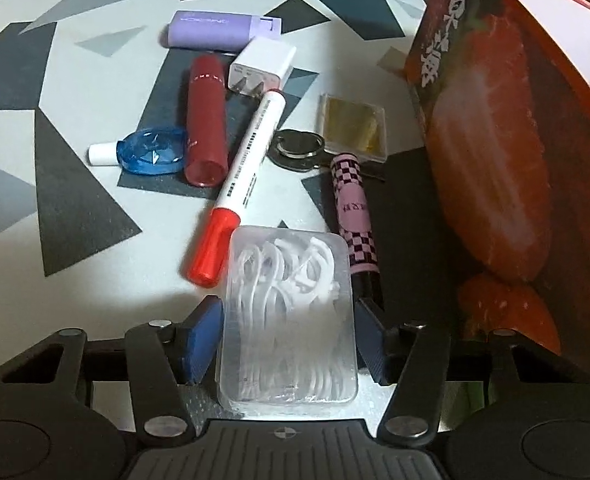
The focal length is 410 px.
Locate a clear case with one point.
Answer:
(352, 126)

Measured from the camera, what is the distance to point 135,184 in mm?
206

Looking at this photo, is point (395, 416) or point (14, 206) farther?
point (14, 206)

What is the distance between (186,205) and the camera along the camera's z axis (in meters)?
0.205

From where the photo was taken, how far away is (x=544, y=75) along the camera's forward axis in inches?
5.26

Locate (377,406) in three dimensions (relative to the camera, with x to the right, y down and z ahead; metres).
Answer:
(0.034, 0.070, 0.159)

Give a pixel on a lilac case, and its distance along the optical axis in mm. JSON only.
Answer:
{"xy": [211, 30], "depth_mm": 273}

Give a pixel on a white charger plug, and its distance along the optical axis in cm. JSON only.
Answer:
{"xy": [262, 68], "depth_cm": 24.5}

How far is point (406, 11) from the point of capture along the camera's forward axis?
40.6 cm

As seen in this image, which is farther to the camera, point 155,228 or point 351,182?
point 351,182

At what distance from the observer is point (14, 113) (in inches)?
8.56

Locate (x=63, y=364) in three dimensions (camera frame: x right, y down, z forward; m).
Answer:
(-0.050, 0.028, 0.076)

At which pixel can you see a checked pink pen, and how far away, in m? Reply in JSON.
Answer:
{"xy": [353, 217], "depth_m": 0.203}

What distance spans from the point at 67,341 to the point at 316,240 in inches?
3.75

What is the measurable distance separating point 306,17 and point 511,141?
10.46 inches

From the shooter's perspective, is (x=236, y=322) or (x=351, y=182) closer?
(x=236, y=322)

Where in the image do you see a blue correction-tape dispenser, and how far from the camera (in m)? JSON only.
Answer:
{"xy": [148, 151], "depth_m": 0.204}

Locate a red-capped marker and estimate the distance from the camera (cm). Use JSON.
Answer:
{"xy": [239, 173], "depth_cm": 20.8}

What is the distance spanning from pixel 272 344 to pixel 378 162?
155mm

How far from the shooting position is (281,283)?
5.66 inches

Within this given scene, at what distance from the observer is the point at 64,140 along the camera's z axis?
0.699 ft

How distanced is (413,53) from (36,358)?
316mm

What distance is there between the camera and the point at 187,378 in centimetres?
9.7
